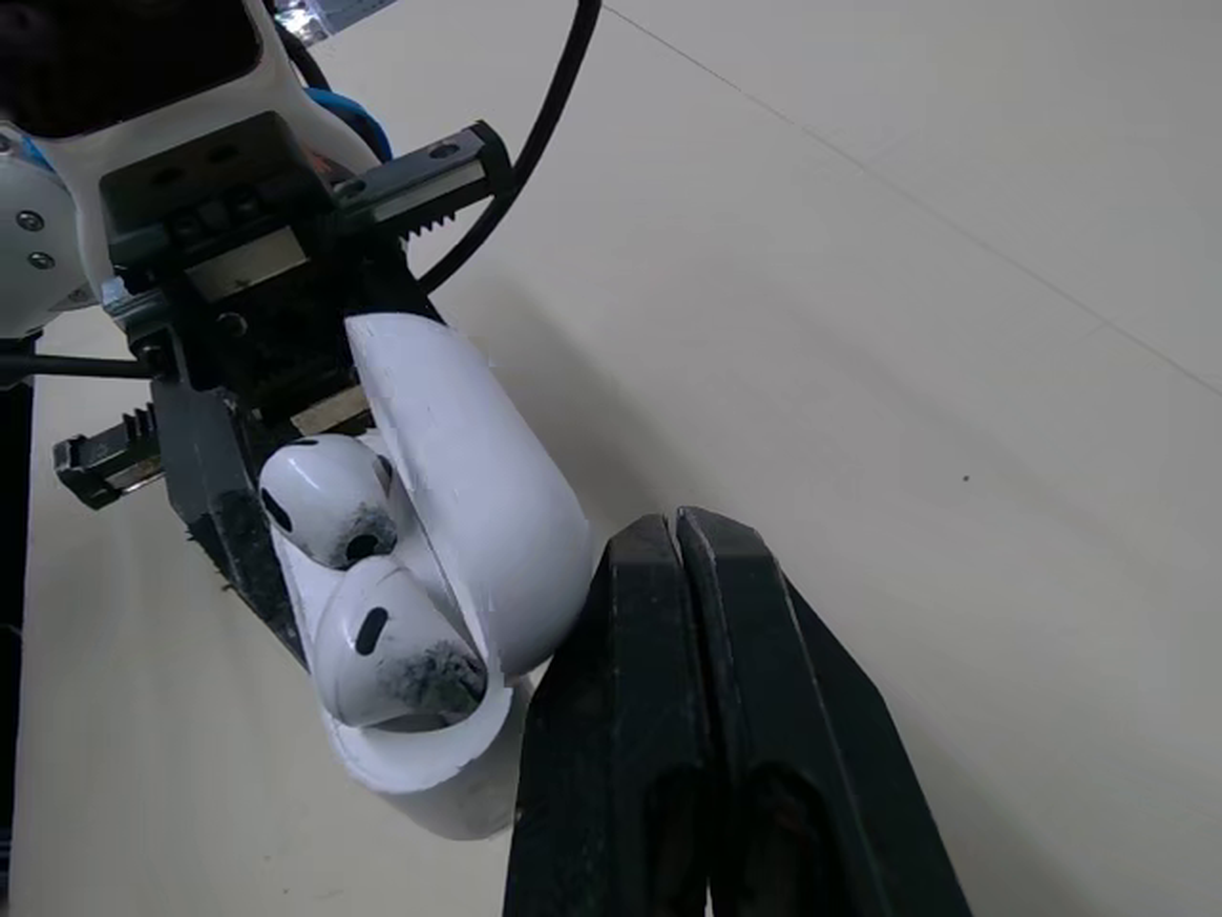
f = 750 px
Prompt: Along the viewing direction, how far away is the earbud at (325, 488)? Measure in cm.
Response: 8.2cm

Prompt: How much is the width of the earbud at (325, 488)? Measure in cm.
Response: 1.4cm

